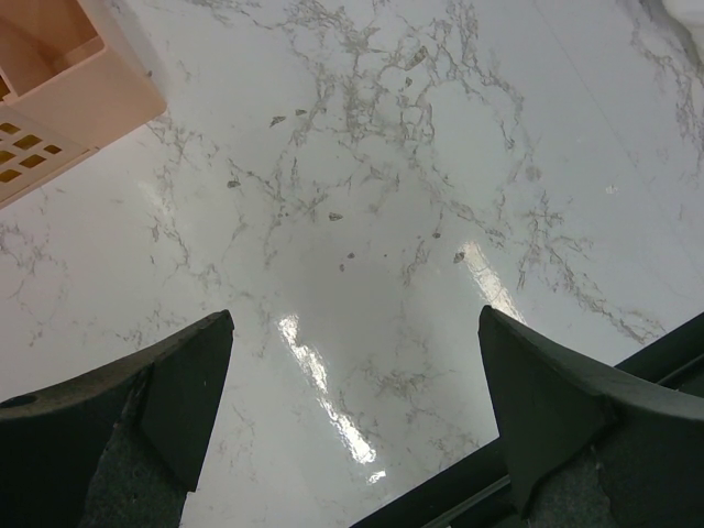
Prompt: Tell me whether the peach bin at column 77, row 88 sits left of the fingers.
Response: yep

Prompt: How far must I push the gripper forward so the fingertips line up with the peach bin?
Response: 18.0 centimetres

